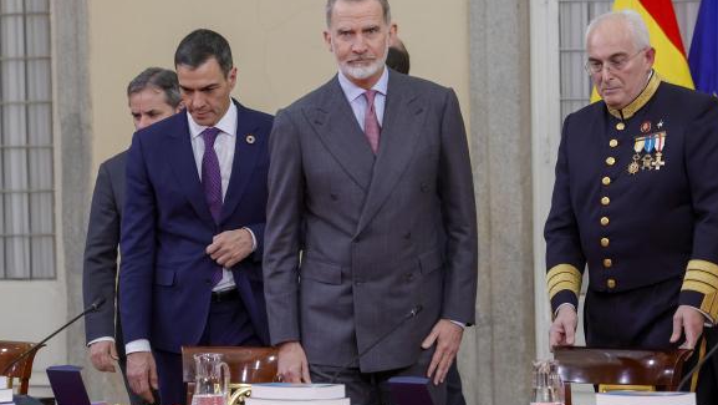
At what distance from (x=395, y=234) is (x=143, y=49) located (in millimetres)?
5354

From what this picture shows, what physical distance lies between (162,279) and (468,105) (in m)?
3.60

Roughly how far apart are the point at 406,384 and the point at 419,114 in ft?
5.49

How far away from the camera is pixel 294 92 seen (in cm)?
1168

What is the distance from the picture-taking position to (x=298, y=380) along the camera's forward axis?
6.78 m

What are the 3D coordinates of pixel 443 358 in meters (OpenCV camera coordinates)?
(0.20, 0.37, 6.84)

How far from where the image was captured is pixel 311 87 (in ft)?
38.3

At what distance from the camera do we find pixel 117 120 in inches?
479

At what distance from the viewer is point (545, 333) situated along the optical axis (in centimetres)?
1123

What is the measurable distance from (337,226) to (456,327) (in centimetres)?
37

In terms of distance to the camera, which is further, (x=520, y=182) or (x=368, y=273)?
(x=520, y=182)

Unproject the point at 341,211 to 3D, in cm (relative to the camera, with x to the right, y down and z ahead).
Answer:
(-4, 2, 690)

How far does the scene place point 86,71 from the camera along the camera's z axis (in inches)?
481

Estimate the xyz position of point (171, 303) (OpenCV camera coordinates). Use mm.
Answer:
(-507, 272, 7836)

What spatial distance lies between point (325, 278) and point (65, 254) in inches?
223

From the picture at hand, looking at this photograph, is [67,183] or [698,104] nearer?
[698,104]

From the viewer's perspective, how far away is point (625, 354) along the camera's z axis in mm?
6330

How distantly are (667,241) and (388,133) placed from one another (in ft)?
2.44

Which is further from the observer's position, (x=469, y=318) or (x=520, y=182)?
(x=520, y=182)

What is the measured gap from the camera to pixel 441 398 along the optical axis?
22.6ft

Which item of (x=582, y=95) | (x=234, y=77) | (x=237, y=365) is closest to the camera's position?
(x=237, y=365)

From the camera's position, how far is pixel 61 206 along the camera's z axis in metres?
12.5

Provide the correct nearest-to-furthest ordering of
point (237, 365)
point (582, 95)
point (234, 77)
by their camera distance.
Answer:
point (237, 365) → point (234, 77) → point (582, 95)
